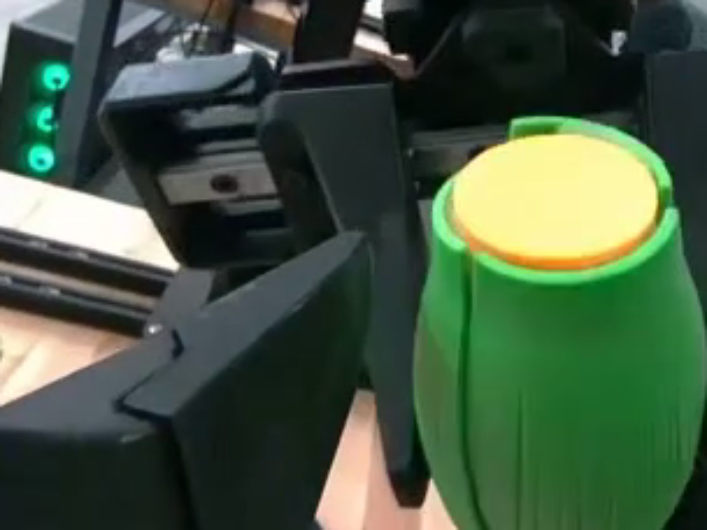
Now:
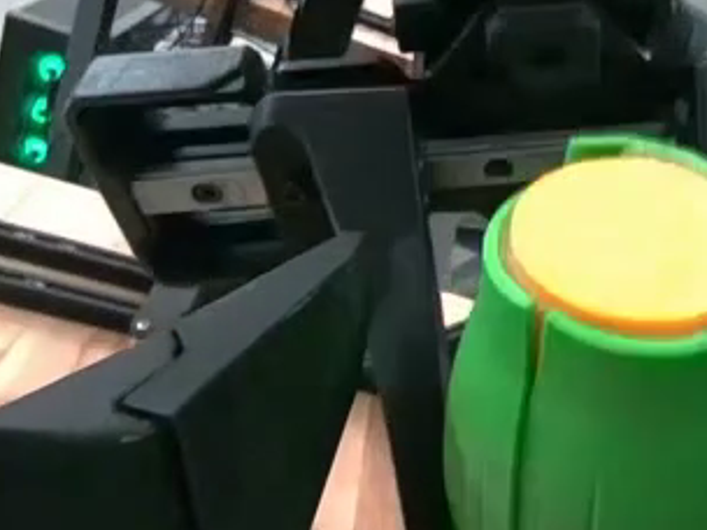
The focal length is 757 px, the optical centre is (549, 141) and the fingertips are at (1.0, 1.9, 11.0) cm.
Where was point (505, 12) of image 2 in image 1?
[480, 16]
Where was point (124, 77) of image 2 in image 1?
[149, 83]
